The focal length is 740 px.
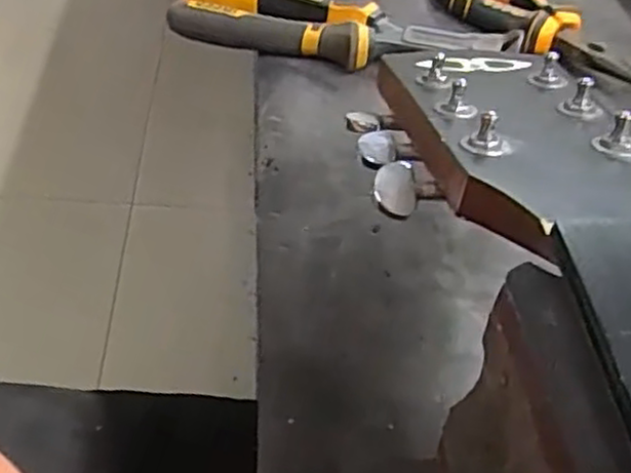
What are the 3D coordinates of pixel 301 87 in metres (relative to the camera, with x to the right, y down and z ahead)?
(-0.009, -0.087, 0.433)

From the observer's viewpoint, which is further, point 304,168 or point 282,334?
point 304,168

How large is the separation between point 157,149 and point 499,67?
1643mm

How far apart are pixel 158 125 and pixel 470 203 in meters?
1.73

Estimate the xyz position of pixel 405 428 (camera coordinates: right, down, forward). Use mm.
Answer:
(33, 71, 285)

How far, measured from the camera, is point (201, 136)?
1793 millimetres

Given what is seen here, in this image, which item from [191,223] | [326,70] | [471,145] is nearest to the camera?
[471,145]

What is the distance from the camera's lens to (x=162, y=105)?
6.104ft

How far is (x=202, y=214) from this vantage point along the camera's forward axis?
4.709 ft

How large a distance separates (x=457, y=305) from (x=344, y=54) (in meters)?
0.18

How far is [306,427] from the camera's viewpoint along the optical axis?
0.28m

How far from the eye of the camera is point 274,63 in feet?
1.48

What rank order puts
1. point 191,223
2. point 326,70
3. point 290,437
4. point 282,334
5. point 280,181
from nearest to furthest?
1. point 290,437
2. point 282,334
3. point 280,181
4. point 326,70
5. point 191,223

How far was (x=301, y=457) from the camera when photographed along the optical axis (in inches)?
10.76

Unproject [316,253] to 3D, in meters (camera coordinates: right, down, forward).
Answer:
(0.000, 0.008, 0.342)

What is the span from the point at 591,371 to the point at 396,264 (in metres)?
0.17

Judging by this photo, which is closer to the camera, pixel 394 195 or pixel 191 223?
pixel 394 195

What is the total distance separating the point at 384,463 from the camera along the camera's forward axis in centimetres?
27.4

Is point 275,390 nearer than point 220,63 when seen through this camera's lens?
Yes

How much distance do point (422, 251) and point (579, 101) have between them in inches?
3.92

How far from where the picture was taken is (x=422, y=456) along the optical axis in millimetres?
277

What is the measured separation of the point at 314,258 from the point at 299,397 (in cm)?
7.3

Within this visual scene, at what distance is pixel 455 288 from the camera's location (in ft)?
1.10
